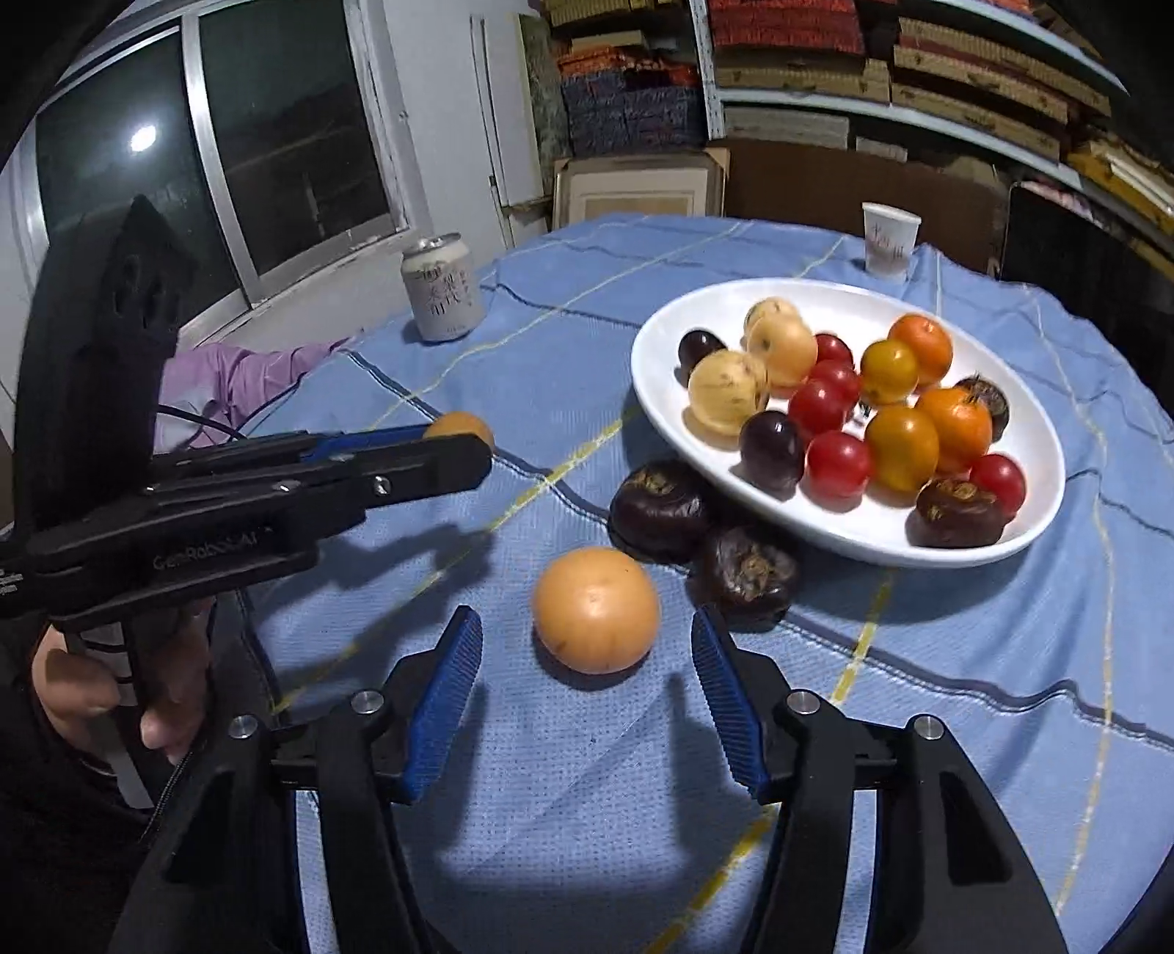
### Next, the distance between the drink can at pixel (x=441, y=290) and the white oval plate at pixel (x=661, y=331). (in millimetres)
202mm

### Would a 60mm slot accommodate the smooth orange fruit widthwise? Return a boolean.
true

### Which lies at the greater depth: the white oval plate or the drink can?
the drink can

### Is the smooth orange fruit farther from the camera than the paper cup, or is it the other way around?
the paper cup

